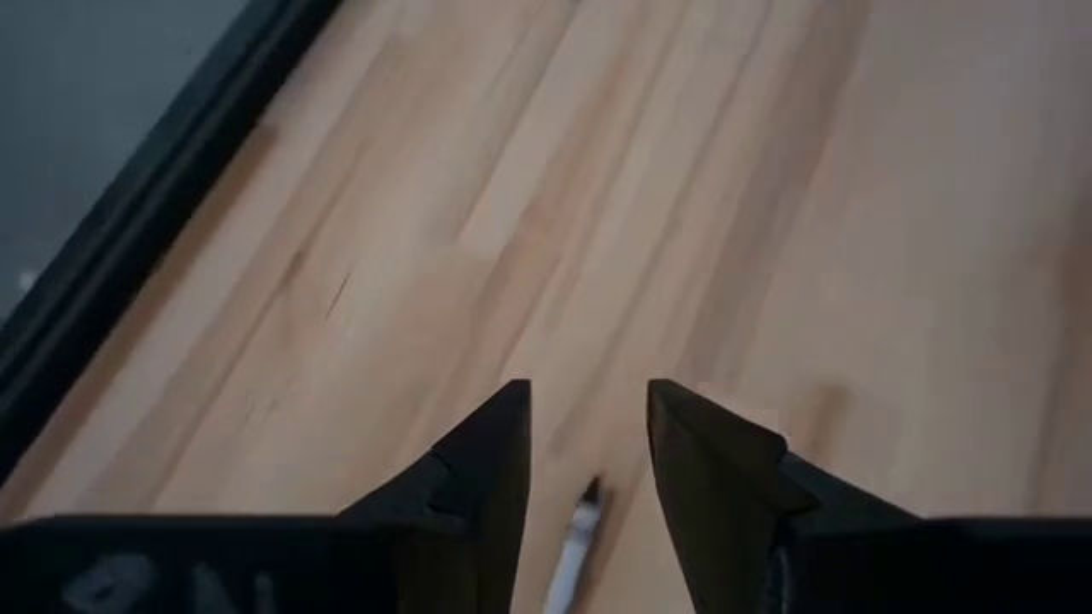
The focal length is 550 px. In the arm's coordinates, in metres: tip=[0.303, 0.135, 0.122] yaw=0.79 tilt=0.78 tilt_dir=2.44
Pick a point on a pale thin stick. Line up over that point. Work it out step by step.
Pale thin stick: pixel (575, 544)
Spot straight below the gripper: (601, 485)
Error right in the image ~ -0.011 m
Error up in the image ~ -0.022 m
Image right, in the arm's axes = (cos(yaw), sin(yaw)) = (cos(0.79), sin(0.79)) = (0.704, 0.710)
Image up, in the arm's axes = (-sin(yaw), cos(yaw)) = (-0.710, 0.704)
Move = error right * image right + error up * image up = -0.011 * (0.704, 0.710) + (-0.022) * (-0.710, 0.704) = (0.008, -0.023) m
New position = tip + move = (0.303, 0.135) + (0.008, -0.023) = (0.311, 0.112) m
Distance to move = sqrt(0.008**2 + (-0.023)**2) = 0.024 m
Already lined up (within 0.02 m)? 0.024 >= 0.02, so no
